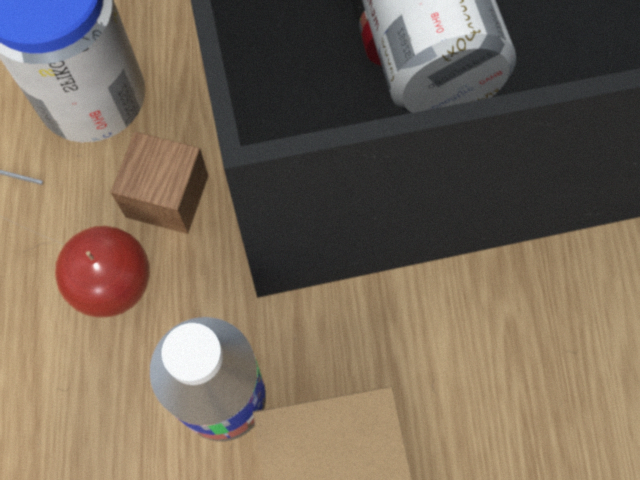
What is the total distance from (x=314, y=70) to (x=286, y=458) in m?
0.31

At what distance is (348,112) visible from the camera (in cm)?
63.1

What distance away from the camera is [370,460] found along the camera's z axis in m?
0.49

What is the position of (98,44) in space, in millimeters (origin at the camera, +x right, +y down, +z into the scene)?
(-144, -127, 526)

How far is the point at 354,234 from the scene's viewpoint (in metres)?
0.50

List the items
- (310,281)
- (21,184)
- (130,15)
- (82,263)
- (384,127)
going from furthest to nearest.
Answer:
(130,15) > (21,184) > (310,281) > (82,263) > (384,127)

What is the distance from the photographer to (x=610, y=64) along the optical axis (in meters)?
0.65

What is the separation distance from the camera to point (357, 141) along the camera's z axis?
1.248ft

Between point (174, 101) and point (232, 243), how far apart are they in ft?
0.42

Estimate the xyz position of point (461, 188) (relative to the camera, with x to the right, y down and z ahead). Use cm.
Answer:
(8.2, -3.0, 46.7)

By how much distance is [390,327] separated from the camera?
575 millimetres

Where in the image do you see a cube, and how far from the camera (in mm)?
(160, 182), 559 mm

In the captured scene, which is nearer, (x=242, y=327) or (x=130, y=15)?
(x=242, y=327)

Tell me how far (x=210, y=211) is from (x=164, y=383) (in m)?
0.19

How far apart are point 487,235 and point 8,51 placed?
13.39 inches

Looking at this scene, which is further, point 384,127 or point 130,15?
point 130,15

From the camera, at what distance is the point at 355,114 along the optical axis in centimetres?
63.0

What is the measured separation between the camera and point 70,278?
53.1cm
